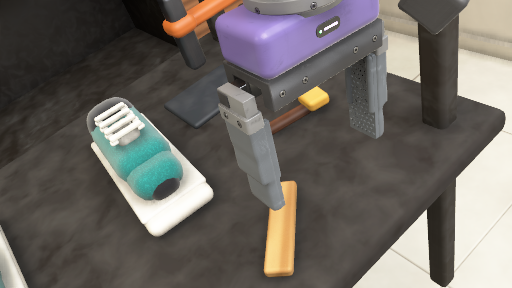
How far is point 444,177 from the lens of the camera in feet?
1.71

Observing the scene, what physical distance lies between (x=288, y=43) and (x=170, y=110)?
0.55 metres

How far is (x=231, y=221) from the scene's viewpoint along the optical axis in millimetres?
558

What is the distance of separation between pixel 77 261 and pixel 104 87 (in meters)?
0.58

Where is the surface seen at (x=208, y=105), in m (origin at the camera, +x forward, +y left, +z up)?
(0.742, 0.079, 0.064)

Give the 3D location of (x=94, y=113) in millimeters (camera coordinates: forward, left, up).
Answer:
(661, 240, 45)

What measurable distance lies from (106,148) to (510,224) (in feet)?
3.79

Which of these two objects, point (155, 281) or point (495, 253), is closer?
point (155, 281)

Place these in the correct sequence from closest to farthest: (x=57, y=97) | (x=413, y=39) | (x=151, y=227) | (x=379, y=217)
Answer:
(x=379, y=217), (x=151, y=227), (x=57, y=97), (x=413, y=39)

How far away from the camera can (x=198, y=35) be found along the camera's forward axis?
1.70 m

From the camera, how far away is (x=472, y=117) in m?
0.57

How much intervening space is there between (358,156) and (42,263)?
444mm

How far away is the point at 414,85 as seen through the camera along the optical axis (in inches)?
25.48

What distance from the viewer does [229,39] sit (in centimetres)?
25.8

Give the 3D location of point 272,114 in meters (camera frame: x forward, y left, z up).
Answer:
(0.692, -0.026, 0.046)

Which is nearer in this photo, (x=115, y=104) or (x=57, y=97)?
(x=115, y=104)

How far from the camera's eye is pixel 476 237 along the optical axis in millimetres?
1265

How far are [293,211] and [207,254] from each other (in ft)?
0.38

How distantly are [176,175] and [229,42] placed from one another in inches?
13.61

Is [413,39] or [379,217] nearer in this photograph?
[379,217]

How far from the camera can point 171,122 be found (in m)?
0.75

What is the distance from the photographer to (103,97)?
3.376 ft

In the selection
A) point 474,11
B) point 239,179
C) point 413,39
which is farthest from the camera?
point 413,39
